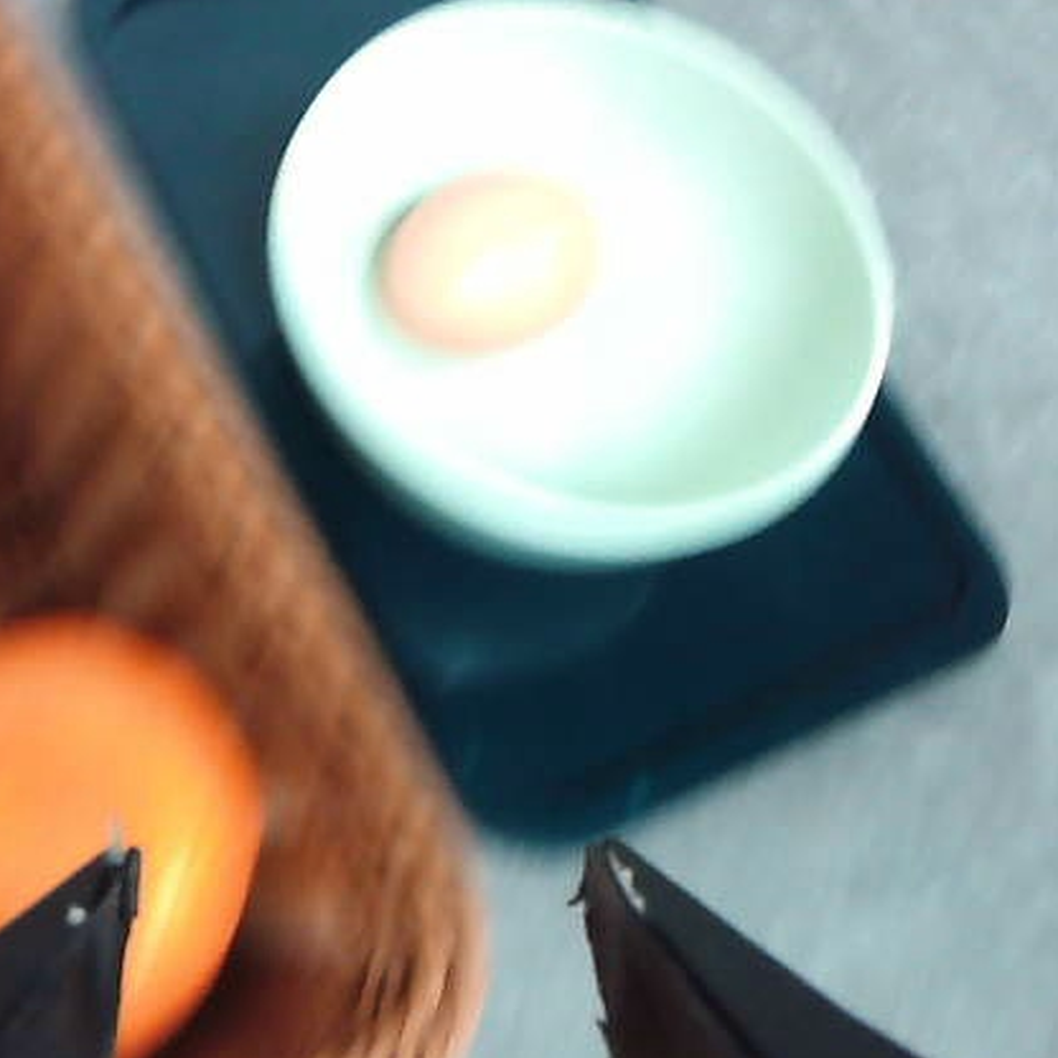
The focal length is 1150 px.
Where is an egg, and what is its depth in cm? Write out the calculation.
Pixel: (489, 260)
Endpoints: (380, 263), (598, 263)
Apparent size = 598 - 380 = 218 px
Real size ≈ 5.7 cm
Depth = focal length · real size / apparent size = 1150 · 5.7 / 218 = 30.1 cm
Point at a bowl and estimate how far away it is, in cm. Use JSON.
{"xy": [693, 400], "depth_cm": 29.9}
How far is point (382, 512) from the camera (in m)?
0.29
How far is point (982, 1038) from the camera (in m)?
0.28
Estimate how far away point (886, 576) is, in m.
0.31
